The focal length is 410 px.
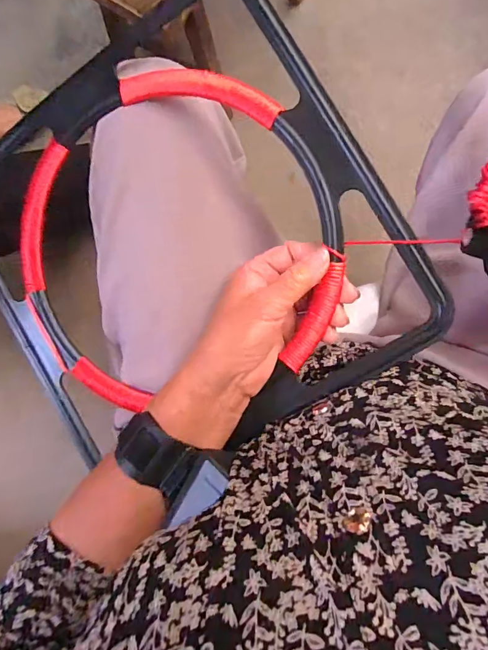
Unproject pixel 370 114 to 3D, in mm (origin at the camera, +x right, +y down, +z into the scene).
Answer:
(245, -407, 733)

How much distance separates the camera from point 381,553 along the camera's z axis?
0.177 meters

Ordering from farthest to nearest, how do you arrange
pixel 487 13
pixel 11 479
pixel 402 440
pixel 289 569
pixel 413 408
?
pixel 11 479 > pixel 487 13 > pixel 413 408 > pixel 402 440 > pixel 289 569

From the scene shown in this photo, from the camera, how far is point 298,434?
10.59 inches

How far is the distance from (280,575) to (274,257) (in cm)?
20.7

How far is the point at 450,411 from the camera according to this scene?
0.791ft

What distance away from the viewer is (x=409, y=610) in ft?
0.515

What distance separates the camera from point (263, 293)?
0.286 metres

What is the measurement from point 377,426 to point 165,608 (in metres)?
0.140

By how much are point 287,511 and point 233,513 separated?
0.029 meters

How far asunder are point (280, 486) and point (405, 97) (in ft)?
2.613

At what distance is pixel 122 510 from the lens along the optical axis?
292 millimetres

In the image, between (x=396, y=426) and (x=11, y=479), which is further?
(x=11, y=479)

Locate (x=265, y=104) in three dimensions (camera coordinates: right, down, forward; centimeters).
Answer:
(1.7, -16.4, 28.7)

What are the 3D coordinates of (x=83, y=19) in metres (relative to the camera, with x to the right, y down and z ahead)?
(-0.316, -0.607, 0.784)

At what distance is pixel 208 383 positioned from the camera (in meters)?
0.290

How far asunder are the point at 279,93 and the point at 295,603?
85.0 cm

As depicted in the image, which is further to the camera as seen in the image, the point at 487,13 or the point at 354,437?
the point at 487,13

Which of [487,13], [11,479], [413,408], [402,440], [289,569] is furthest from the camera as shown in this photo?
[11,479]

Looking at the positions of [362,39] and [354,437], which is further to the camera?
[362,39]

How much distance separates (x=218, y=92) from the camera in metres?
0.293

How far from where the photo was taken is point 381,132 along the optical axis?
725 millimetres

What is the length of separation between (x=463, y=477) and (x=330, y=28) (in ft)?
2.829
